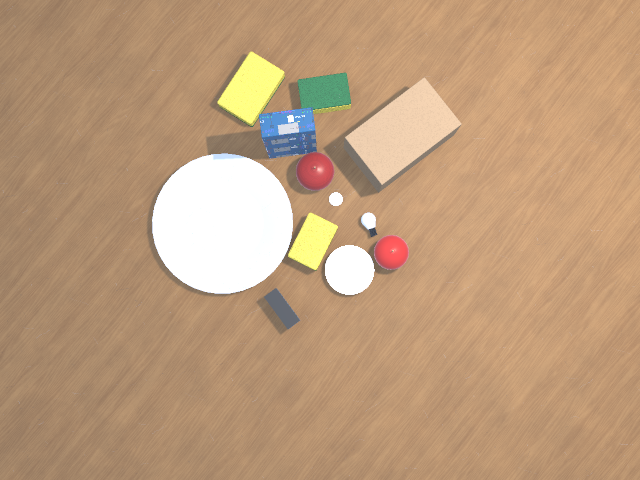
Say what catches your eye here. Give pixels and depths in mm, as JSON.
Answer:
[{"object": "bowl", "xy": [349, 269], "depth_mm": 1467}, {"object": "box", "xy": [288, 132], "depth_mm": 1310}]

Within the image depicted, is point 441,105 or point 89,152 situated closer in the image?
point 441,105

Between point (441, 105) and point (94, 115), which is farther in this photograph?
point (94, 115)

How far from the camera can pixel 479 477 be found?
1437 mm

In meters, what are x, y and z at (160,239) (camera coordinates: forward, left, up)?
(1.463, 0.284, 0.001)

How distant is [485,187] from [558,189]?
131mm

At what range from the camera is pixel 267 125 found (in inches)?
51.63

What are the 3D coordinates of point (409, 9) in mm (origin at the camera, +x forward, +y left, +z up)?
(1513, -165, 424)

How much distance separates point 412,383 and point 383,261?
0.22 m

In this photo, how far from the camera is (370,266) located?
1.46 m

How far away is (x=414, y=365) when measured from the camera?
145.5cm

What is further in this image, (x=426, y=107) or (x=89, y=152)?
(x=89, y=152)

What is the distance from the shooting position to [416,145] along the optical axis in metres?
1.40

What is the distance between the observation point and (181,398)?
1.45 m

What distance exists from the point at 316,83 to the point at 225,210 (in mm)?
279

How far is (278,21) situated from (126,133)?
346mm

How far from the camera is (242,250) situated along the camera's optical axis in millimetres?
1472

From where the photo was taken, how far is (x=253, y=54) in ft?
4.84
